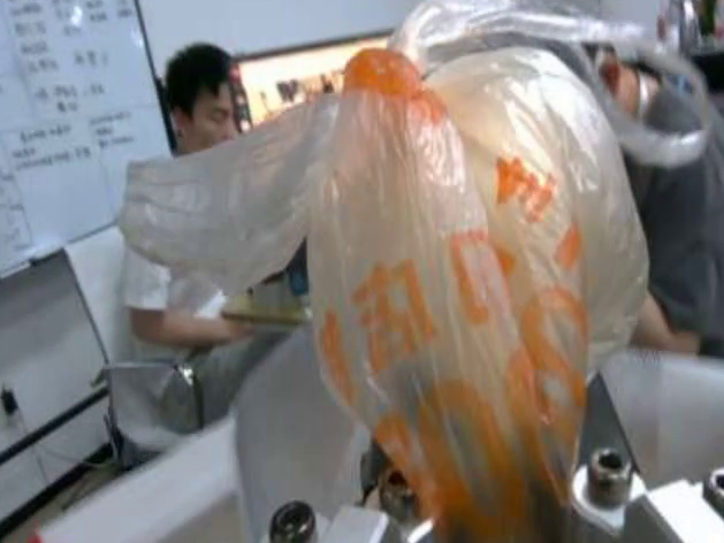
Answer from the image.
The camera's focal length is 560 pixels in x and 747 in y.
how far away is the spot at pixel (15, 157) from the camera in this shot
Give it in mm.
Approx. 2205 mm
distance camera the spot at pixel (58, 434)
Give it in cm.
Approx. 254.9 cm
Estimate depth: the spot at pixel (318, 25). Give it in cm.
Approx. 353.8 cm
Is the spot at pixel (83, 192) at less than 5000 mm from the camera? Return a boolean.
True
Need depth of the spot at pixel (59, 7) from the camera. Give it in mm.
Approx. 2330 mm
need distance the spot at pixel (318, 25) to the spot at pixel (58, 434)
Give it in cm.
Approx. 219.2 cm
